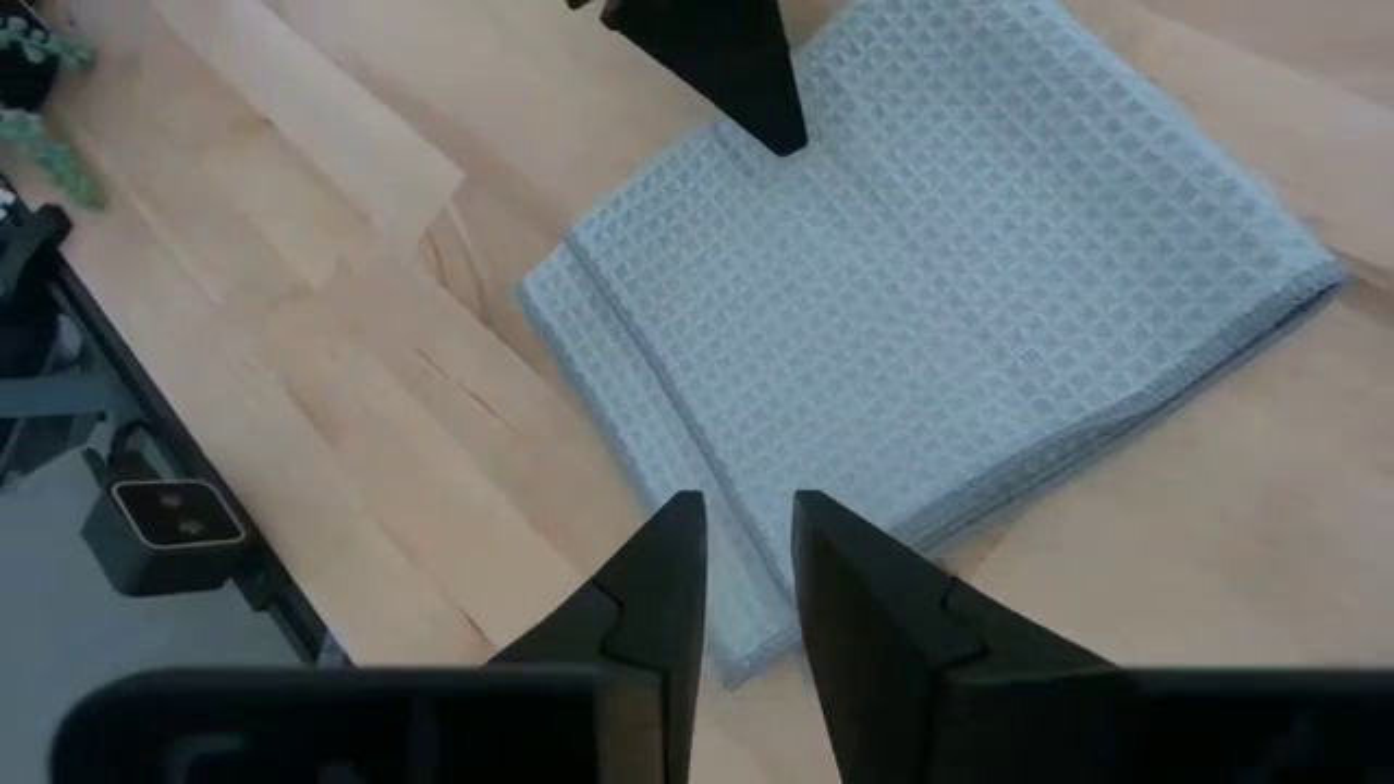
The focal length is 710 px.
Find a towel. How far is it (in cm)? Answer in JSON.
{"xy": [937, 284], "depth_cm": 23.8}
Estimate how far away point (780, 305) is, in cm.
25.6
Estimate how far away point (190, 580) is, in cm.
30.2
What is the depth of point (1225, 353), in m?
0.207
